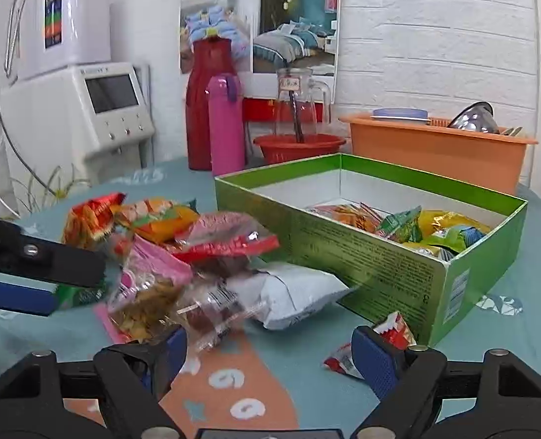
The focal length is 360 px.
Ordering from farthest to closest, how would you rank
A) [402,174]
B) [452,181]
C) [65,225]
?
[402,174] > [452,181] > [65,225]

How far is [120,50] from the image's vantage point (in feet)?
3.006

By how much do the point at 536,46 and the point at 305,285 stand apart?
743mm

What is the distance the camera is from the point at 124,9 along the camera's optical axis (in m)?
0.869

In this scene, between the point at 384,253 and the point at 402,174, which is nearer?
the point at 384,253

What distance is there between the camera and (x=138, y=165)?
3.225ft

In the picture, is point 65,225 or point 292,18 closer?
point 65,225

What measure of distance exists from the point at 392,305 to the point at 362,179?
0.282 meters

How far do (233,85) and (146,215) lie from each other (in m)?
0.352

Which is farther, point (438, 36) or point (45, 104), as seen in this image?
point (45, 104)

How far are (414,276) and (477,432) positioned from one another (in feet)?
0.595

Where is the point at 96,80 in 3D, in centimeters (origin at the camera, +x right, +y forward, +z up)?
(-41.9, 77.7, 34.2)

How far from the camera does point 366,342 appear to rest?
115 millimetres

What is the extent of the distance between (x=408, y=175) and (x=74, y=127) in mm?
729

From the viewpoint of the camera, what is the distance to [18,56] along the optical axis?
2.708 feet

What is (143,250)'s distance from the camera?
10.99 inches

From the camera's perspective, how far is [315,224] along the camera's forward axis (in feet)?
0.938

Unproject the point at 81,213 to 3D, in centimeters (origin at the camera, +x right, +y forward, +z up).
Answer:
(-19.4, 34.4, 0.9)

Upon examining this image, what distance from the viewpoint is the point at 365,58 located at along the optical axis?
71.6 cm

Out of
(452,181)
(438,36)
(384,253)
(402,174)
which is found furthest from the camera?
(438,36)

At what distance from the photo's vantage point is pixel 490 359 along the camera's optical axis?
0.077 m

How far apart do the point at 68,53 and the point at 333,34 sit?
0.622m

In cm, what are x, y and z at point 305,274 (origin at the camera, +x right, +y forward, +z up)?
(2.5, 26.0, -3.9)
